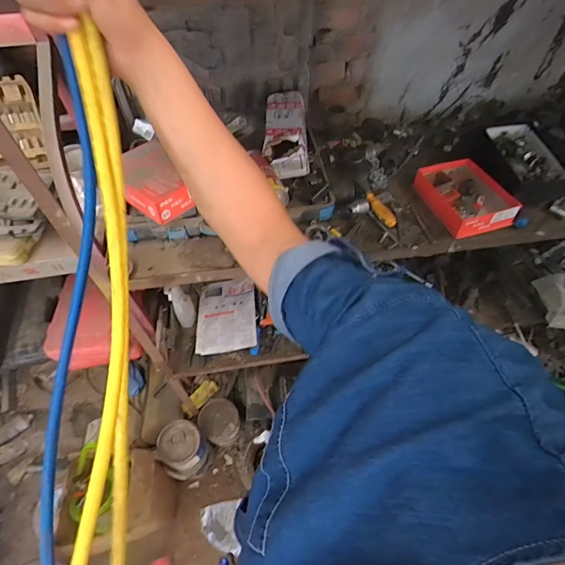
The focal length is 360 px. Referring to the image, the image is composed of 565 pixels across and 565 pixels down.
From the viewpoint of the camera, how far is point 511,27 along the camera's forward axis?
0.908m

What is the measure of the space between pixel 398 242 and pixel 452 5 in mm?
577

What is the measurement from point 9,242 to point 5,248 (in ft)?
0.054

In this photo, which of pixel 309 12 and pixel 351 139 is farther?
pixel 351 139

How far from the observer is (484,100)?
1.080 m

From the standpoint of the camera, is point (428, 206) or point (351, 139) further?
point (351, 139)

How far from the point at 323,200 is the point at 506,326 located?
2.753ft

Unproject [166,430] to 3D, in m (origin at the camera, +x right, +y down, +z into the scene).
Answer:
(-0.421, 0.536, 1.307)

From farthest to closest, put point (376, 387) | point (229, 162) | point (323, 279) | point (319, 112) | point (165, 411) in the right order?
point (165, 411) > point (319, 112) > point (229, 162) > point (323, 279) > point (376, 387)

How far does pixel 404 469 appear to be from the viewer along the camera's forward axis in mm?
208

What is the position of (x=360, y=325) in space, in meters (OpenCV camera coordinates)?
(0.057, 0.031, 0.263)

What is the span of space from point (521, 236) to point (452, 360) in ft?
2.538

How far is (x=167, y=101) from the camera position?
1.109 ft

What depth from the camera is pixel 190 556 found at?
1.313m

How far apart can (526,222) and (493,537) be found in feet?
2.804

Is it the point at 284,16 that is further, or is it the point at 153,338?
the point at 153,338

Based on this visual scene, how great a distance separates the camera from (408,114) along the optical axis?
109.7 cm

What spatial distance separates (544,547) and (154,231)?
0.779 m

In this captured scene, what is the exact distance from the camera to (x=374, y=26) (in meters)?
0.894

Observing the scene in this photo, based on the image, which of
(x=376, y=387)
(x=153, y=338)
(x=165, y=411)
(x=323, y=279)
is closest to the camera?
(x=376, y=387)

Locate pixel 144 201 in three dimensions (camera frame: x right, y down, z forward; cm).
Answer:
(-27.8, -16.3, 72.8)

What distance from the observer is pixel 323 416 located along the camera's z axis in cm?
26.8

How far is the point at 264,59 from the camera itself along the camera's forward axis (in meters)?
0.892
